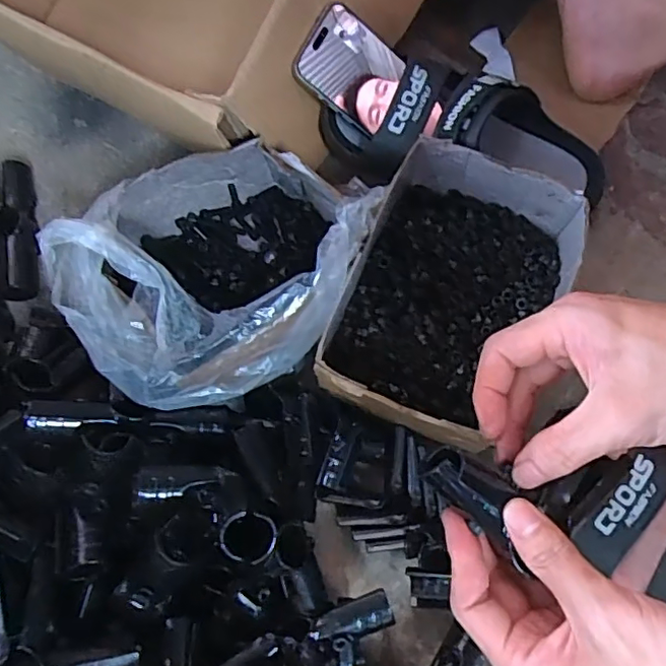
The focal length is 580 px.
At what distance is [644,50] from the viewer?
49.9 cm

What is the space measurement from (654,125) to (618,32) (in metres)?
0.102

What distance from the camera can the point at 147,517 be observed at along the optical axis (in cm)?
38.2

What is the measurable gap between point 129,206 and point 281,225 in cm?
13.3

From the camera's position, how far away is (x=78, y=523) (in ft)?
1.232

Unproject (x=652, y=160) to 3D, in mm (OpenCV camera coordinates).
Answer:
(304, -164, 551)

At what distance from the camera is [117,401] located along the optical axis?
1.314 feet

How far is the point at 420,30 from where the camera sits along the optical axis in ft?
1.882

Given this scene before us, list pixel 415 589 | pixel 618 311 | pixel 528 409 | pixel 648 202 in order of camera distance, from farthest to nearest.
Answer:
pixel 648 202, pixel 415 589, pixel 528 409, pixel 618 311

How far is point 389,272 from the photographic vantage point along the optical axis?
18.06 inches

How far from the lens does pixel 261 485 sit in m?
0.389

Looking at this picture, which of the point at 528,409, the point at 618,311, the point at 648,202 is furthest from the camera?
the point at 648,202

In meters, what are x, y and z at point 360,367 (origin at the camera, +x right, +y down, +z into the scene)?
(0.022, 0.026, 0.447)

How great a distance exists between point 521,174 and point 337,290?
6.60 inches

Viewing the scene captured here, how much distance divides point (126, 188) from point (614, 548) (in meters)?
0.449

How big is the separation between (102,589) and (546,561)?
27.9cm

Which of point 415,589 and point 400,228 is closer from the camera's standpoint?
point 415,589

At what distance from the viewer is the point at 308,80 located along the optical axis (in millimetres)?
456

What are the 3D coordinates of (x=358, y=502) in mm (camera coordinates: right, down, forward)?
(19, 127, 436)

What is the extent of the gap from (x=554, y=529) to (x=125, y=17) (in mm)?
586

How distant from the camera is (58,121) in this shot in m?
0.589

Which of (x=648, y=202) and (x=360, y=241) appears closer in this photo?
(x=360, y=241)

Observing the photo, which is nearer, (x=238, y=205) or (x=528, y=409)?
(x=528, y=409)
